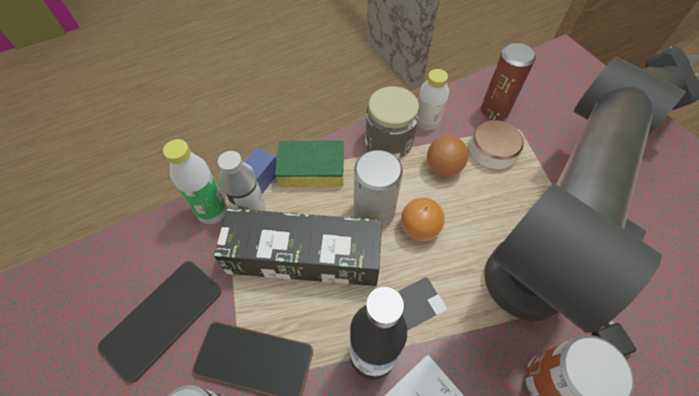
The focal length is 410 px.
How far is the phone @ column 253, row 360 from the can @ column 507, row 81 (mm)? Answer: It comes to 571 millimeters.
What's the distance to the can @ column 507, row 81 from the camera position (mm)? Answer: Estimated at 666 millimeters.
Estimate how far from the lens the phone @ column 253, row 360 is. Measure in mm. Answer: Roughly 530 millimeters from the viewpoint.
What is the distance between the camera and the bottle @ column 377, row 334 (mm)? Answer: The camera is 371 millimeters from the bottle @ column 377, row 334.
